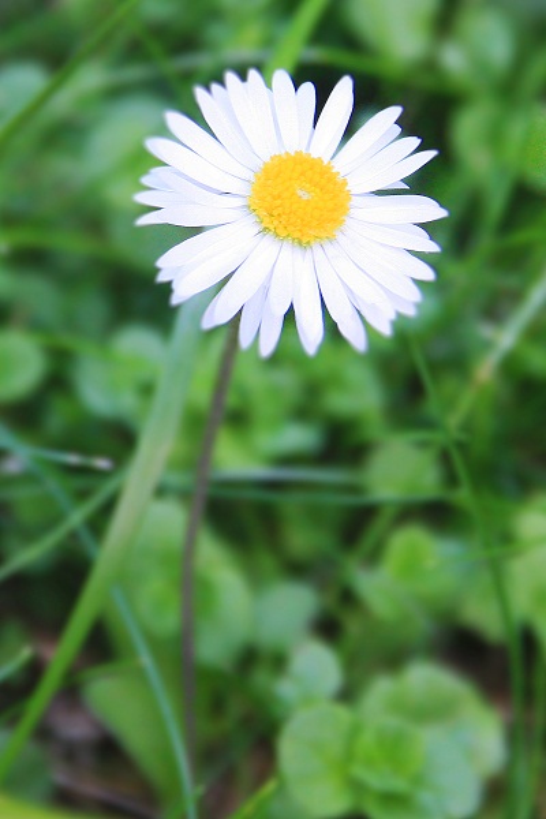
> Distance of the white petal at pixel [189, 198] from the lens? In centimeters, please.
11.2 cm
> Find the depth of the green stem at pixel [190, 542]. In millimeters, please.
134 mm
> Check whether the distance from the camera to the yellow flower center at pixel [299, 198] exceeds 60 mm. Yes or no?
yes
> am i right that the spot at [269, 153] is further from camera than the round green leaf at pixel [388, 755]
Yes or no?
no
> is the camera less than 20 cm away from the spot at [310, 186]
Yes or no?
yes
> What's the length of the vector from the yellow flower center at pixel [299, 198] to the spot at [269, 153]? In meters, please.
0.005 m
